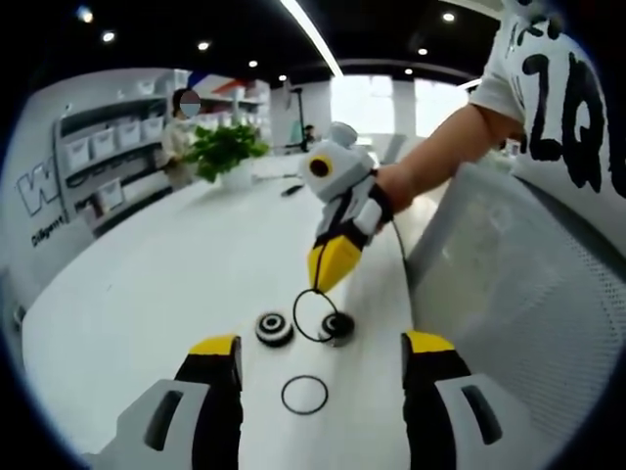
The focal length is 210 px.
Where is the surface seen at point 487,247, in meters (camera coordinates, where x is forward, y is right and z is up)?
(0.178, 0.192, -0.008)

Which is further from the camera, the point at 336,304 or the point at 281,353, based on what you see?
the point at 336,304

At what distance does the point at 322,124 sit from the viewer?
14.552ft

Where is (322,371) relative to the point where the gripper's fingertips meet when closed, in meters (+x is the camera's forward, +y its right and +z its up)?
(0.064, 0.000, -0.074)

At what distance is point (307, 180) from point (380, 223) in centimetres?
10.4

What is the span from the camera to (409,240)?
38.9 centimetres

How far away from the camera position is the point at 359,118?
164.23 inches

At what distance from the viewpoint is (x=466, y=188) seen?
0.743 ft

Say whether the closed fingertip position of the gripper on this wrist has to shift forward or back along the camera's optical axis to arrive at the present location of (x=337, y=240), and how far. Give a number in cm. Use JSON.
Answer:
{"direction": "forward", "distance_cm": 6.3}

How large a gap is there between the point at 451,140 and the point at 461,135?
2.2 centimetres

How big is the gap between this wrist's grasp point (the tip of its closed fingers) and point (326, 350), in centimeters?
10.6

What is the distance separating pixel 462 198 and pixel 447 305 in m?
0.147

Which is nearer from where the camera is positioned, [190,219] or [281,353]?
[281,353]

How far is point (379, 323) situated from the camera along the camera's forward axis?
0.227m

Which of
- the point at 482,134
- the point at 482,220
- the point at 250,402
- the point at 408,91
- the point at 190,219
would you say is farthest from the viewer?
the point at 408,91

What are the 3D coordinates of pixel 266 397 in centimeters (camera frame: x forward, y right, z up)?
(15.4, -5.0, -15.1)

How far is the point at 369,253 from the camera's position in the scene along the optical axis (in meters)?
0.358

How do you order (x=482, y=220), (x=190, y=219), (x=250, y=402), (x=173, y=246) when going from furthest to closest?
(x=190, y=219), (x=173, y=246), (x=482, y=220), (x=250, y=402)

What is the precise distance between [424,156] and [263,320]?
1.006 ft

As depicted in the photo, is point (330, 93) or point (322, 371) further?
point (330, 93)

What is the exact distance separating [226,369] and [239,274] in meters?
0.271

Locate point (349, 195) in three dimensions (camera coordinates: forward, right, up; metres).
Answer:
(0.239, 0.037, 0.052)

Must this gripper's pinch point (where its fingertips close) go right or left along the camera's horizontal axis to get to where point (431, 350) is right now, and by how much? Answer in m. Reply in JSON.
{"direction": "right", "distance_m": 0.052}

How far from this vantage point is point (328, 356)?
0.195 m

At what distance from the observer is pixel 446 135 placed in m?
0.242

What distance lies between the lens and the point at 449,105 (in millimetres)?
3278

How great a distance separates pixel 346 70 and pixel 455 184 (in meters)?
5.267
